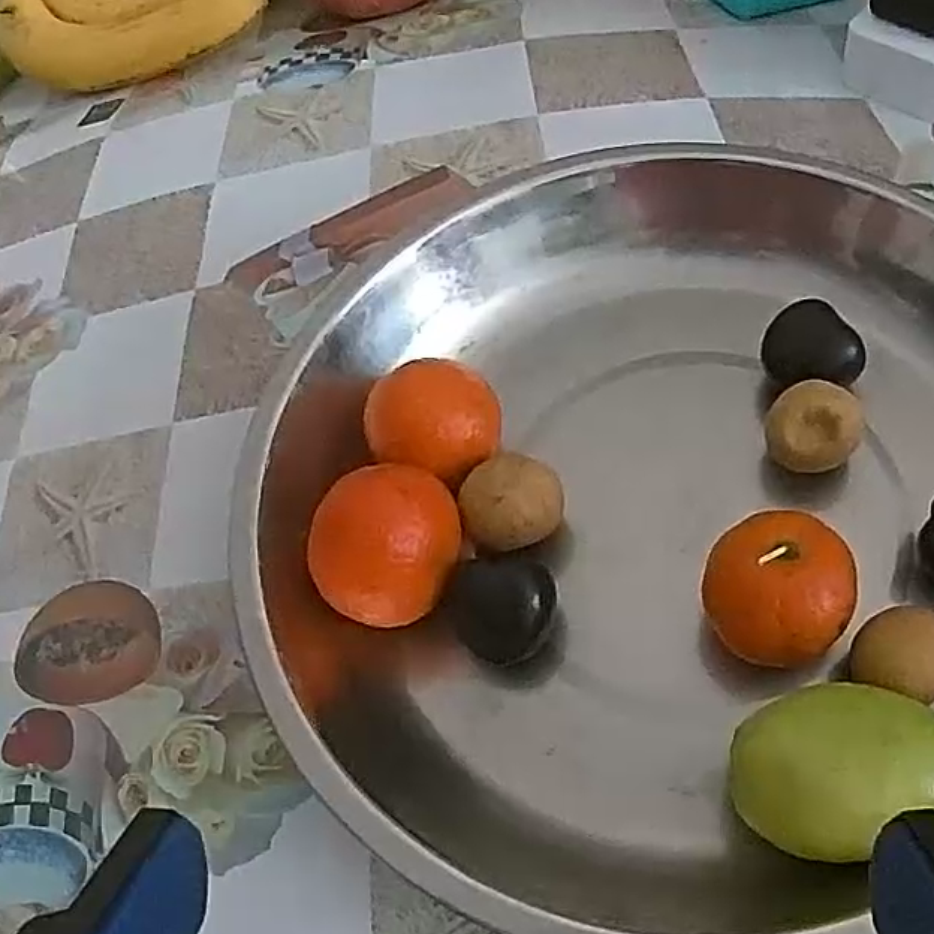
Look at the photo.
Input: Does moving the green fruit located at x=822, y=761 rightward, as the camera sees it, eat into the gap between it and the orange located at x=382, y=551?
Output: no
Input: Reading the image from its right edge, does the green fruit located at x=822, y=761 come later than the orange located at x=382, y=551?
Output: no
